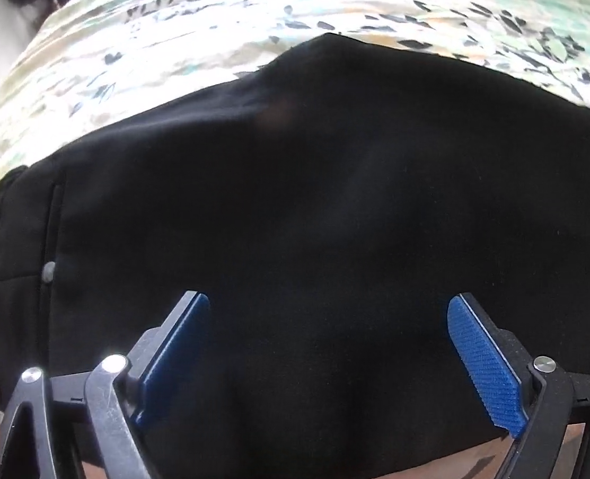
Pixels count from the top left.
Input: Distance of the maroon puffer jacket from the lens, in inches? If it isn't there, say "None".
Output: None
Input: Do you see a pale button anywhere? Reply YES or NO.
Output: YES
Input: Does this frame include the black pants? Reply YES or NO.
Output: YES
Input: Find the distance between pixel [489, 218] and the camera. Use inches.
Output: Pixel [489, 218] sits about 5.6in away.
